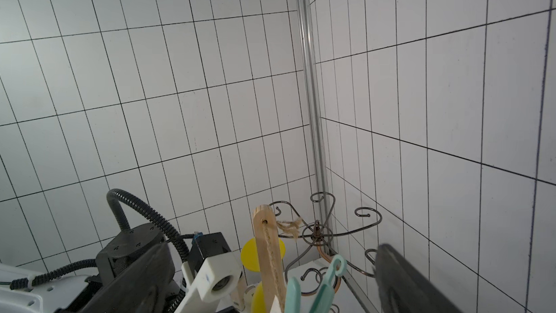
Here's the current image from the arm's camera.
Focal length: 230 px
Would you say the wooden post @ [264, 218] is less than 300 millimeters from the gripper's fingertips? Yes or no?
yes
